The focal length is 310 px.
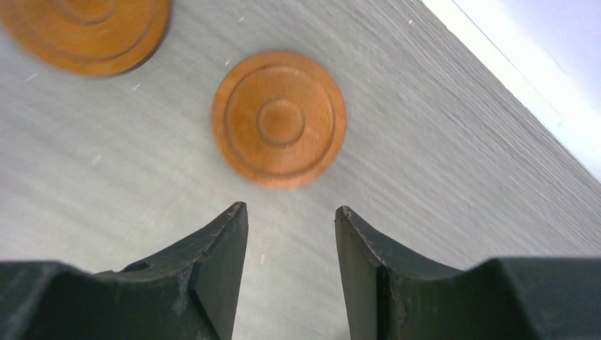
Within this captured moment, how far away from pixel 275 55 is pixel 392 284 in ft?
0.71

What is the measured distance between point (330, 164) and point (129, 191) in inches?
6.53

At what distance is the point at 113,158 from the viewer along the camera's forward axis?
236 millimetres

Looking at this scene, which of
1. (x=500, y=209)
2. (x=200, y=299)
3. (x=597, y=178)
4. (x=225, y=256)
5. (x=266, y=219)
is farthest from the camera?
(x=597, y=178)

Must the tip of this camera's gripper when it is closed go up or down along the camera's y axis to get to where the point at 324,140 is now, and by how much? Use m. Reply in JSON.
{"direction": "up", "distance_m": 0.046}

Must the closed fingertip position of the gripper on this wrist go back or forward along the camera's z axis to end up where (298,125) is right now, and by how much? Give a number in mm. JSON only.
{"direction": "forward", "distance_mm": 106}

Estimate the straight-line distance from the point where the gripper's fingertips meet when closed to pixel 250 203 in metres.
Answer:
0.12

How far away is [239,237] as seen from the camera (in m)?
0.13

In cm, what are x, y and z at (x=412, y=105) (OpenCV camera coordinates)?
(10.8, -6.4, 28.4)

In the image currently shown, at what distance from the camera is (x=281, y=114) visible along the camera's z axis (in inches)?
9.88

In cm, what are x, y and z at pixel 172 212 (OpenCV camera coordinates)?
(-10.2, 3.2, 25.2)

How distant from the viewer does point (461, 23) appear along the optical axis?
0.28 meters

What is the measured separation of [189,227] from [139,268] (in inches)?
7.67

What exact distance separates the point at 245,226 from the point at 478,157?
268 millimetres

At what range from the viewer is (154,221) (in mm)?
250

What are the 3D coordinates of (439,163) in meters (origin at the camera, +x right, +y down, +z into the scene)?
(0.140, -0.010, 0.299)

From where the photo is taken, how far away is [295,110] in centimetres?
25.3

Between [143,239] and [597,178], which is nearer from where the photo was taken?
[143,239]

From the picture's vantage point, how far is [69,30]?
211 millimetres

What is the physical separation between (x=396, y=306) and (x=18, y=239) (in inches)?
11.35

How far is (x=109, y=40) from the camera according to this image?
21.7cm

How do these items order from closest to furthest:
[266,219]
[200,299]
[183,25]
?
1. [200,299]
2. [183,25]
3. [266,219]

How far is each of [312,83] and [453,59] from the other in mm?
142

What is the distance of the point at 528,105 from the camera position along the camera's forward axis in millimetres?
312

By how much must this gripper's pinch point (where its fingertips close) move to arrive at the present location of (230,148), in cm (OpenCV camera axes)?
(-5.0, -3.8, 9.5)

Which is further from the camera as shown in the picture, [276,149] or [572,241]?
[572,241]

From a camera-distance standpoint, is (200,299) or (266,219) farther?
(266,219)
